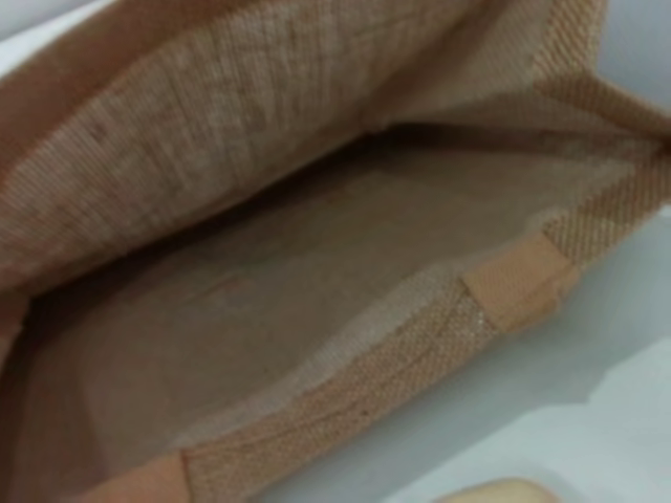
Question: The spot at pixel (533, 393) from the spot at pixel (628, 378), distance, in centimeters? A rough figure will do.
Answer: 4 cm

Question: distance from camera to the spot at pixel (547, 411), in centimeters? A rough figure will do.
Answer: 26 cm

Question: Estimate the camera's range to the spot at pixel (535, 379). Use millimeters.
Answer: 268 mm

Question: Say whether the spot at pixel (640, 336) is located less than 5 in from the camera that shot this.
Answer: No

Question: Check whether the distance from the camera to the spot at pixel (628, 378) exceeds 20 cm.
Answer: Yes

